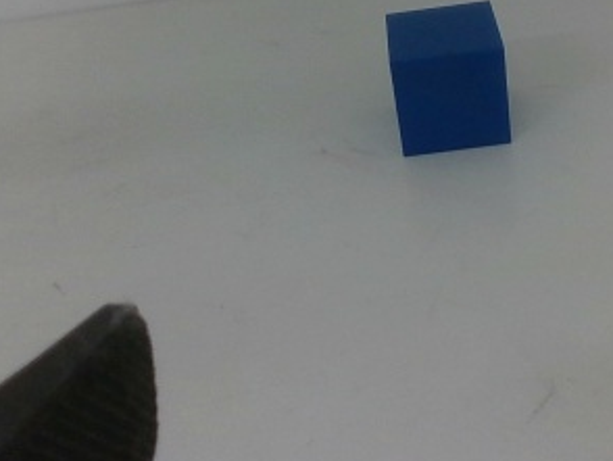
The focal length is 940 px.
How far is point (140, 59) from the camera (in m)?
0.563
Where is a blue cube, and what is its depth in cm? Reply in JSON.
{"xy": [447, 51], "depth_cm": 41.0}
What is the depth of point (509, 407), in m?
0.305
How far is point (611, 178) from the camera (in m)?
0.405
